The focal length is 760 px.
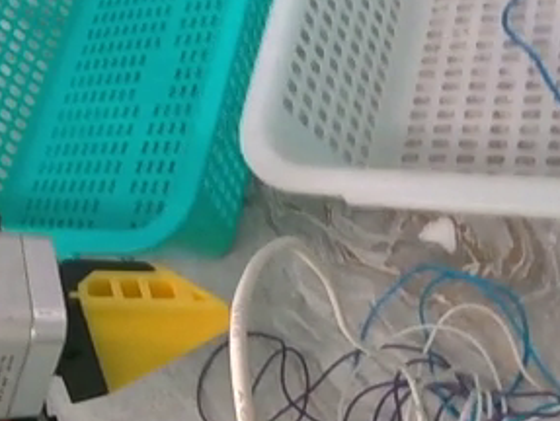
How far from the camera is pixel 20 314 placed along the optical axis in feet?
0.654

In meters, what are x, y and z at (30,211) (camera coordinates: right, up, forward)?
(-0.182, -0.001, 0.548)

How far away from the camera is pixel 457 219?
419 millimetres

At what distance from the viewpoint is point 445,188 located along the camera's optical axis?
31.1cm

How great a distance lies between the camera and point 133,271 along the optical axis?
1.014 feet

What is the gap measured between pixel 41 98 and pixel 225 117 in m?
0.252

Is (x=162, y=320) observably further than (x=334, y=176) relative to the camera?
No

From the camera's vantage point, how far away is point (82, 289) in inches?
11.47

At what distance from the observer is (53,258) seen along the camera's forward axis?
0.219 m

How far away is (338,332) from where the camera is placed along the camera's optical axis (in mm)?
419

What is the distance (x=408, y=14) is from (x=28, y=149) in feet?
0.975

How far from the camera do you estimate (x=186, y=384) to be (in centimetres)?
44.1

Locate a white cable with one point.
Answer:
(239, 361)

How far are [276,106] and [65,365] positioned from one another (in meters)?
0.158

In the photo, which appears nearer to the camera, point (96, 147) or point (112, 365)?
point (112, 365)

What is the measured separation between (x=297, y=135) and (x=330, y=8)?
8.3 cm

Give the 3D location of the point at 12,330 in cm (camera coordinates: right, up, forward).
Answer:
(-7.0, -3.1, 19.8)

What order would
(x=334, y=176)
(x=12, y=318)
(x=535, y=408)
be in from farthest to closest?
(x=535, y=408)
(x=334, y=176)
(x=12, y=318)
